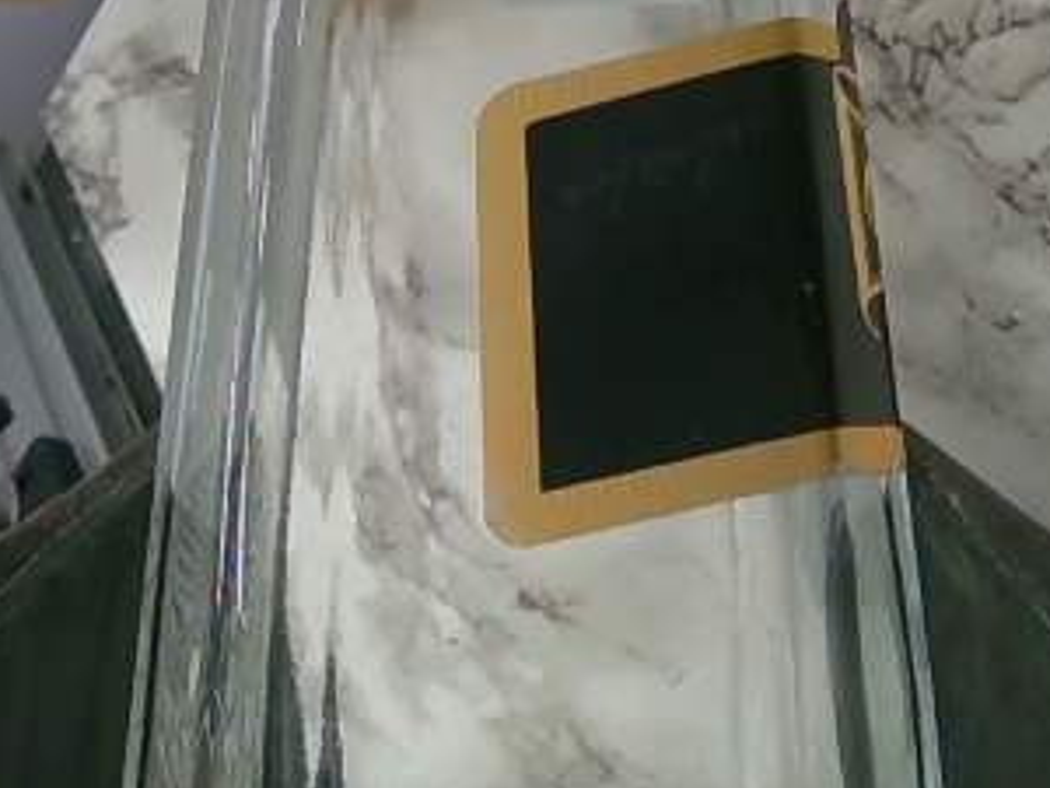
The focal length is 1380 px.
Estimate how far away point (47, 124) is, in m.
0.543
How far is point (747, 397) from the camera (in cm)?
11.2
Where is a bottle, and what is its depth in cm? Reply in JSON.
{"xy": [533, 779], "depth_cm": 10.2}
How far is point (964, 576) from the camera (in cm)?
10.1
